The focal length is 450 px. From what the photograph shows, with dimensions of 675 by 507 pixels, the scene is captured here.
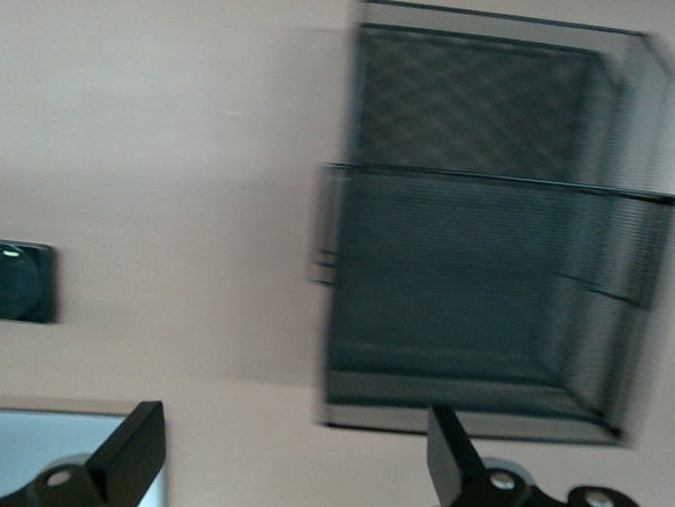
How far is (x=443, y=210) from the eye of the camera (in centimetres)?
46.1

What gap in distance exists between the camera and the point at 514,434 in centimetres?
35.0

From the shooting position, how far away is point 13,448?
1.622 feet

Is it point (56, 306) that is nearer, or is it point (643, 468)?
point (56, 306)

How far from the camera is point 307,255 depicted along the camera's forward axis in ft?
1.545

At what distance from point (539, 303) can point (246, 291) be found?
31.2 centimetres

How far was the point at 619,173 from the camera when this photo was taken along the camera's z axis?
15.50 inches

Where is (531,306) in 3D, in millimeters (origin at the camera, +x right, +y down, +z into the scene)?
(207, 57, 479)

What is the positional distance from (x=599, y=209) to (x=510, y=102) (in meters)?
0.134

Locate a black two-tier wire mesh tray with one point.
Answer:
[478,227]

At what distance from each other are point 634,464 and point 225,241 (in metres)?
0.545

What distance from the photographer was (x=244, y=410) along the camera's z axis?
50.3 centimetres

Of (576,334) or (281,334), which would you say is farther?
(281,334)

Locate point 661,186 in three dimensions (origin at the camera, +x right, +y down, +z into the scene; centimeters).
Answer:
(34.2, -7.1, 47.4)

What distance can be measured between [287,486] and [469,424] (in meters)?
0.273

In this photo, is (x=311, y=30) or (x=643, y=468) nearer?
(x=311, y=30)

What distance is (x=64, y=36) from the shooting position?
0.423 metres

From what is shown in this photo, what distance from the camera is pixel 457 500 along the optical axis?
10.1 centimetres
